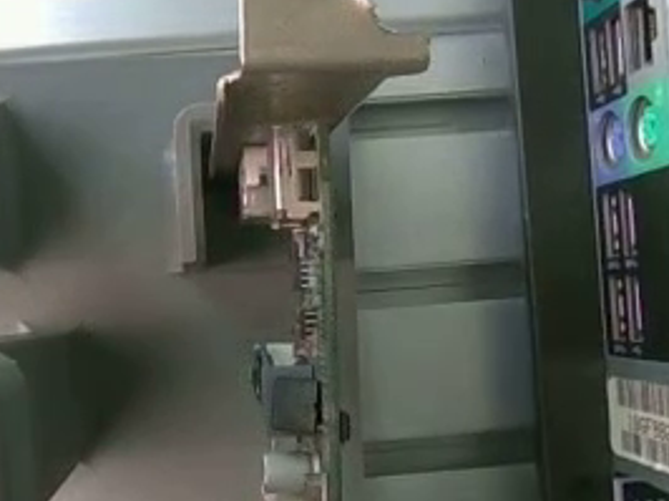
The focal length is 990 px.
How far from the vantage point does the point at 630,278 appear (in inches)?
8.33

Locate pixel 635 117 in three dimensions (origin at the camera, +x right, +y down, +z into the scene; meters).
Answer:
(0.059, -0.026, 0.205)

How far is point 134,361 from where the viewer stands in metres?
0.225

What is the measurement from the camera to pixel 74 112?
227 millimetres

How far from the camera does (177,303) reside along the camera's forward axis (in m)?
0.227

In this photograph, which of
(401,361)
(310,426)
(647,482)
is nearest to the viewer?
(310,426)

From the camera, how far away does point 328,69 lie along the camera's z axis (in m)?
0.113

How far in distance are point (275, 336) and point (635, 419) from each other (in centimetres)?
8.0

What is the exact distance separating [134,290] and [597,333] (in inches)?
4.10

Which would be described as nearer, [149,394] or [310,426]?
[310,426]

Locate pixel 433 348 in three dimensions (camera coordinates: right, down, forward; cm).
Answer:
(2.3, 2.4, 23.9)

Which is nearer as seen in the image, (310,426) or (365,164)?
(310,426)

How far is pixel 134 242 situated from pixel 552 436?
104mm

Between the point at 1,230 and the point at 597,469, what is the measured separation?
14.1 centimetres

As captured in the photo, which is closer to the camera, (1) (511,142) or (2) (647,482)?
(2) (647,482)

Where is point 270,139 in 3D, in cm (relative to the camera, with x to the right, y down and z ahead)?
(-1.0, -1.6, 14.7)

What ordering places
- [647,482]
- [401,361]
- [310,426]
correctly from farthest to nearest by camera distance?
[401,361], [647,482], [310,426]

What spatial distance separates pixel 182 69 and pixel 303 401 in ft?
0.356

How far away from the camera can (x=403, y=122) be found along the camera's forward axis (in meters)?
0.240

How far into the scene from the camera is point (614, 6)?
0.211m

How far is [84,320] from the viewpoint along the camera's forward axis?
8.81 inches

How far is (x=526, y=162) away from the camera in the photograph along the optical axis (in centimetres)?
22.5

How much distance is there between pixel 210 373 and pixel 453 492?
0.215 ft
